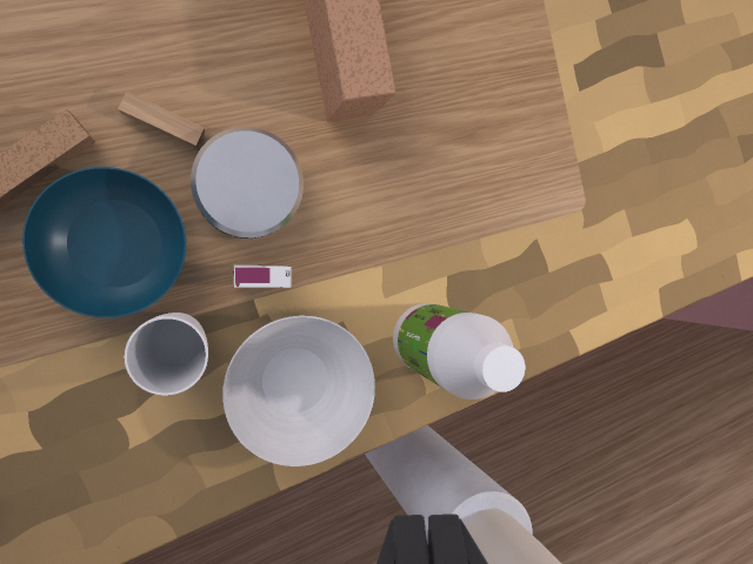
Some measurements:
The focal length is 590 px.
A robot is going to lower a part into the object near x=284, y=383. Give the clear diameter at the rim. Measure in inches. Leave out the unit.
4.5

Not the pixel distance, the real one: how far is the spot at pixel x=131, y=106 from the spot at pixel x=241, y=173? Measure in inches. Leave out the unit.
3.8

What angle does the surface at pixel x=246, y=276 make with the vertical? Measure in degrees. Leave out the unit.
90

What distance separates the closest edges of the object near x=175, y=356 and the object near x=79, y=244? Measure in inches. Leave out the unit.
0.4

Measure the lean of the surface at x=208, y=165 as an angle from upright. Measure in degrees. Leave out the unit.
90

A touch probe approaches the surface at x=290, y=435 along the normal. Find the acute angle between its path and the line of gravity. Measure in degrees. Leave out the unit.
52

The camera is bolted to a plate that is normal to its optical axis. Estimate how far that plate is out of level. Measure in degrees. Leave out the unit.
15

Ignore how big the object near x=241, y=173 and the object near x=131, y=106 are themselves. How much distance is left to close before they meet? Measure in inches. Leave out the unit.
0.2

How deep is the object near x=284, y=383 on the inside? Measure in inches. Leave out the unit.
1.6

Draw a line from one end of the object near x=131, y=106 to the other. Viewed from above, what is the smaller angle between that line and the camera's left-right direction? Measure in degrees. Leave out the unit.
24

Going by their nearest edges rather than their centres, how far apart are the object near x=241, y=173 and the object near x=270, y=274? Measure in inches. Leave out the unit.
0.8

